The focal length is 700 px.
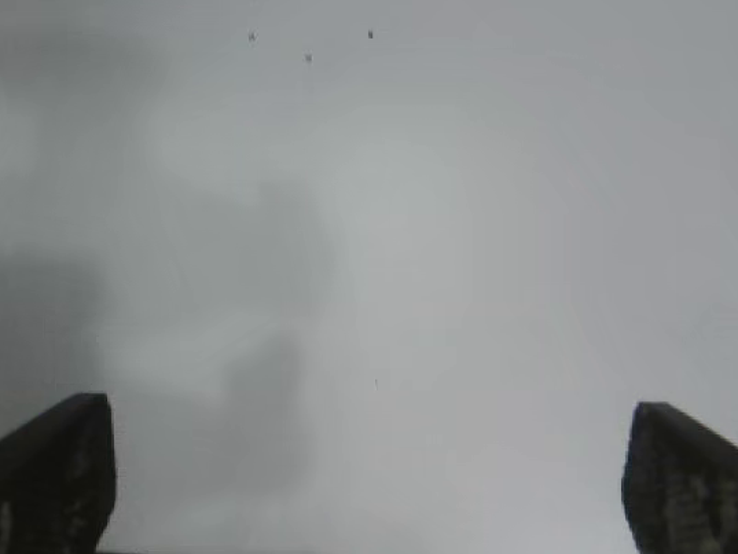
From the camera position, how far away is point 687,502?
0.103 meters

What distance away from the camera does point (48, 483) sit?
0.099 metres

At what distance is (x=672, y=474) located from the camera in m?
0.106

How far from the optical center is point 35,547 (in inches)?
3.78

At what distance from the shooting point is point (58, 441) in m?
0.101
